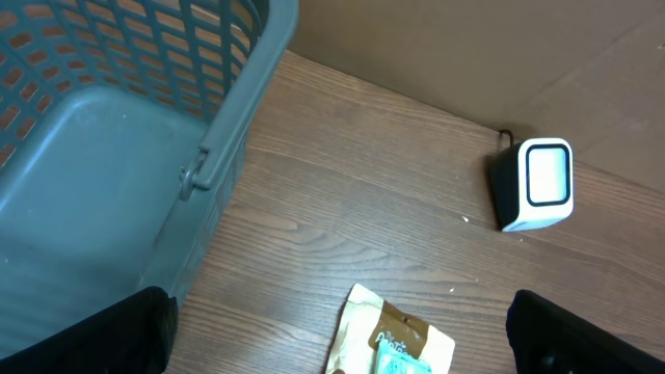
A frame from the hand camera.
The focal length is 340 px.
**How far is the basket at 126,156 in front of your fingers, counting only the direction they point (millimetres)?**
Estimated 318 mm.

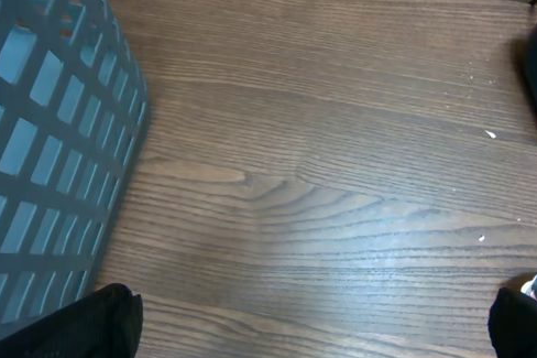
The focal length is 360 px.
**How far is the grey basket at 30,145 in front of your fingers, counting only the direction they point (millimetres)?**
Estimated 91 mm.

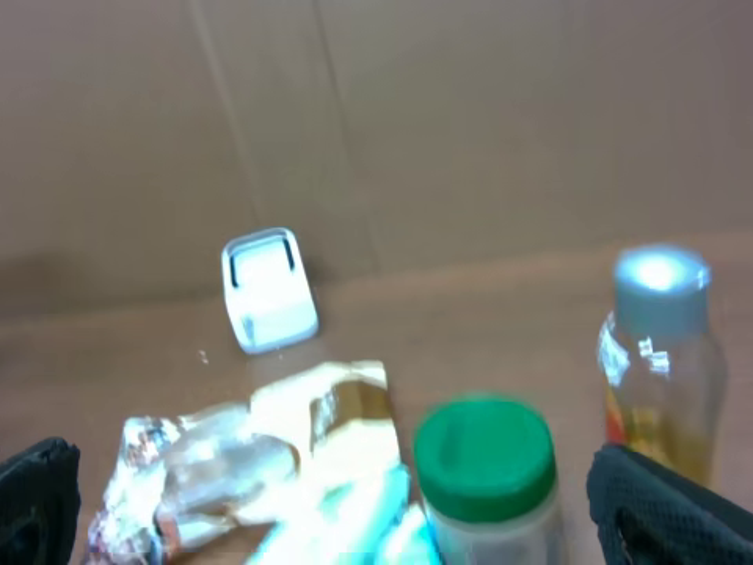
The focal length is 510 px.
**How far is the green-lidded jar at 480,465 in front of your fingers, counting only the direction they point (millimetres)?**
Estimated 103 mm.

